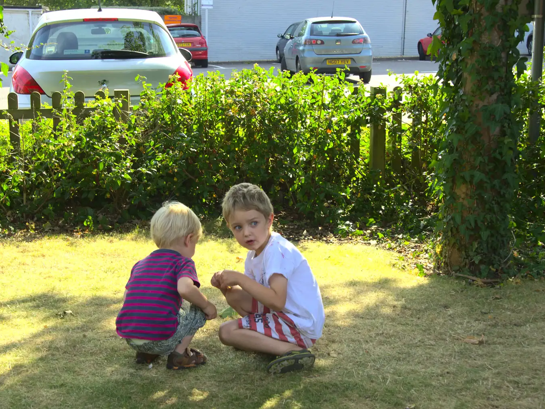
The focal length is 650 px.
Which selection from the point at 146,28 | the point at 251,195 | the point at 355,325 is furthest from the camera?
the point at 146,28

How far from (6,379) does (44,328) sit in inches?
27.0

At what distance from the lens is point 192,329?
3367mm

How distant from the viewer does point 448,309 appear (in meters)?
4.22

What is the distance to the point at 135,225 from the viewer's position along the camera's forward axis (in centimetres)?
620

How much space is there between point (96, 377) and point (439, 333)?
1.97 m

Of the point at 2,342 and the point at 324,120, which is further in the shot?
the point at 324,120

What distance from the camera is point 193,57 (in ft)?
86.1

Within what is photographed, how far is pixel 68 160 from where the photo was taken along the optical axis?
6061 millimetres

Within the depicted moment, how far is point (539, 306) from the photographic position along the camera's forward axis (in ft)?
13.7

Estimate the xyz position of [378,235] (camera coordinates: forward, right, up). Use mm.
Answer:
(5981, 977, -290)

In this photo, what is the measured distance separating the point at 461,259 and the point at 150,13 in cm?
531

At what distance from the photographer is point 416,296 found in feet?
14.6

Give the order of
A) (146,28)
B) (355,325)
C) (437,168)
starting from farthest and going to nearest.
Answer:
(146,28) → (437,168) → (355,325)

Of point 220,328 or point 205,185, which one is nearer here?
point 220,328

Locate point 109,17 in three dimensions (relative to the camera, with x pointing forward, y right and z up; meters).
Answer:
(7.68, -1.93, 2.22)

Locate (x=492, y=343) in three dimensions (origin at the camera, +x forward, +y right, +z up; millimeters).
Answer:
(3668, 1252, -791)

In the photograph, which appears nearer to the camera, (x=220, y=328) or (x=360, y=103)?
(x=220, y=328)

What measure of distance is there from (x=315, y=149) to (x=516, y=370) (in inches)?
129

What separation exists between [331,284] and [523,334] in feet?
4.73

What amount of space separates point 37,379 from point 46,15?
578cm

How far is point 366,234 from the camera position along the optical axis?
19.8 ft

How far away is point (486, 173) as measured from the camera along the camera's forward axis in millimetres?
4559
